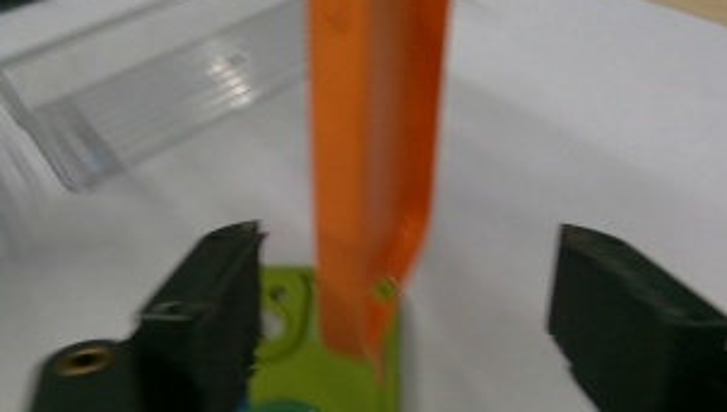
foreground pick, the spot at pixel (627,333) vs the spot at pixel (668,51) = the spot at pixel (627,333)
sensor-to-spot at pixel (109,348) distance = 64mm
line length the spot at pixel (263,174) to the spot at pixel (95,85) = 149mm
